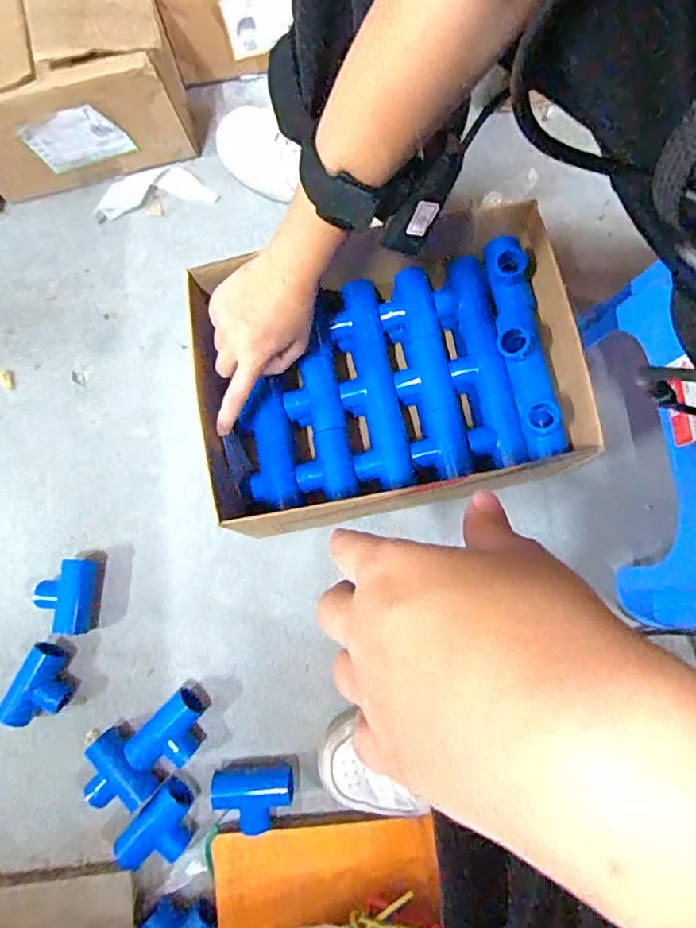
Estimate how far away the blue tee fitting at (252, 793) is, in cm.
47.0
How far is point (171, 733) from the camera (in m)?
0.475
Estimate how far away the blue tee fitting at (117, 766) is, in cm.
48.4
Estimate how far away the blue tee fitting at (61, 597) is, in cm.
51.6
